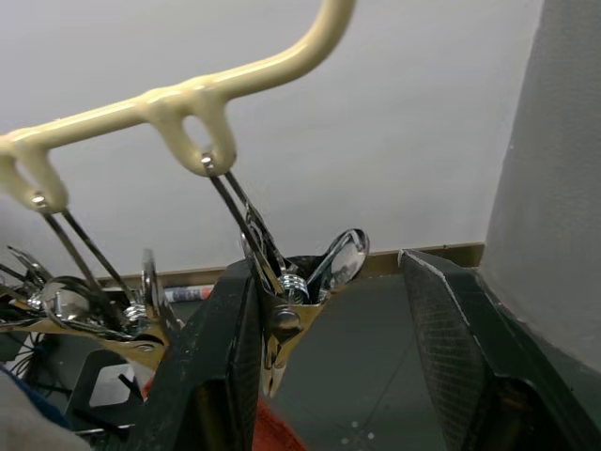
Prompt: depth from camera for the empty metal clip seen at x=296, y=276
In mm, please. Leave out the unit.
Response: 92

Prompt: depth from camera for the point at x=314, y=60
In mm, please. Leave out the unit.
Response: 77

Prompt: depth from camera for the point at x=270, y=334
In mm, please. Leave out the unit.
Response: 96

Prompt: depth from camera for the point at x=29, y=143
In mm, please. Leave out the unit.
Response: 87

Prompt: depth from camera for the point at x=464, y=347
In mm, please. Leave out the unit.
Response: 66

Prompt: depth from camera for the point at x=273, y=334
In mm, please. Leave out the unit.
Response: 95

